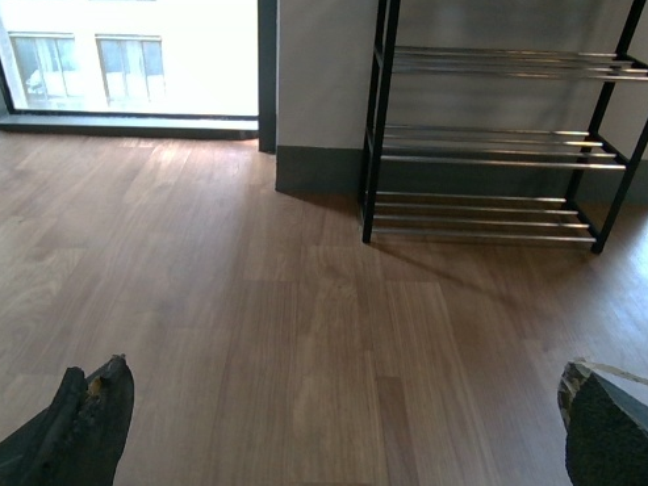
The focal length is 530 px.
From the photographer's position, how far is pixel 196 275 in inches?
38.58

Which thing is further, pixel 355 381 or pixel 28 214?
pixel 28 214

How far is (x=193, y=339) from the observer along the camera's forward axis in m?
0.82

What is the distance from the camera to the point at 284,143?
1278mm

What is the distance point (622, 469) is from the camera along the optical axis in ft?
0.27

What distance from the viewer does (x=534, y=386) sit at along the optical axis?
766 mm

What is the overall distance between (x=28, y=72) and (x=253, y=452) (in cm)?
153.6

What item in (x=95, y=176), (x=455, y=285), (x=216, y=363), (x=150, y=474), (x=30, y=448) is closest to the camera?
(x=30, y=448)

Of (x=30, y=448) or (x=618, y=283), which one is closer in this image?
(x=30, y=448)

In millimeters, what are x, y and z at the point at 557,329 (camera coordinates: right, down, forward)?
(385, 143, 879)

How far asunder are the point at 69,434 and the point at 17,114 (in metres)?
1.91

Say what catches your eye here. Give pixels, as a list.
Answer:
- grey skirting (322,171)

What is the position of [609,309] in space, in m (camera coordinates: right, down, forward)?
(0.494, 0.116, 0.930)

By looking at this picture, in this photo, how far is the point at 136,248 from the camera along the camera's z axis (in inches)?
41.52

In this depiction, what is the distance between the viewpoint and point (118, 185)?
1323mm

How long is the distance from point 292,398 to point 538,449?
0.33 meters

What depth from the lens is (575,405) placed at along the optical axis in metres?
0.09

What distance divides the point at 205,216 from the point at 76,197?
34.4 cm
